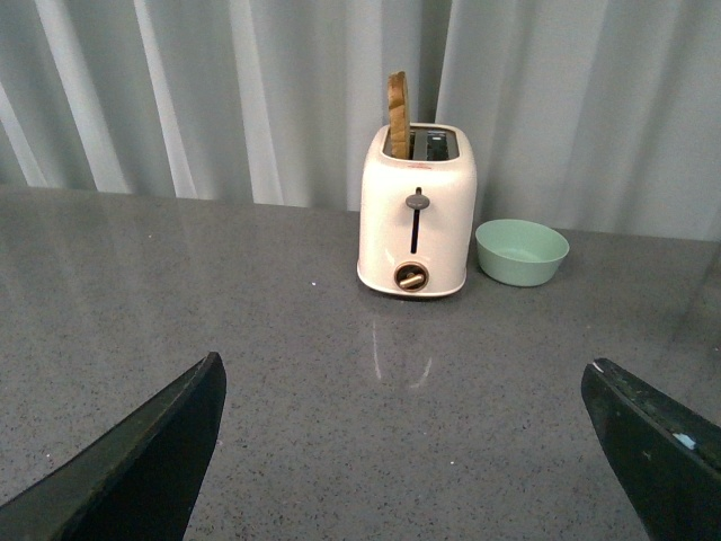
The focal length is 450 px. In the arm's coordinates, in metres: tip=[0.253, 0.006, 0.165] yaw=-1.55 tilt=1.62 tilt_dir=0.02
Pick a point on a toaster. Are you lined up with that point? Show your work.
Toaster: pixel (417, 200)
Going straight down, the gripper lands: below the picture
Gap right in the picture: about 0.050 m
Gap up in the picture: about 0.356 m
Picture right, in the arm's axes = (cos(yaw), sin(yaw)) = (cos(-1.55), sin(-1.55)) = (0.021, -1.000)
Picture up, in the arm's axes = (-sin(yaw), cos(yaw)) = (1.000, 0.021)
Move = gap right * picture right + gap up * picture up = 0.050 * (0.021, -1.000) + 0.356 * (1.000, 0.021) = (0.357, -0.043) m
Target = tip + move = (0.253, 0.006) + (0.357, -0.043) = (0.610, -0.037) m
Distance to move = sqrt(0.357^2 + (-0.043)^2) = 0.360 m
Lined up (within 0.02 m)? 0.360 >= 0.02, so no
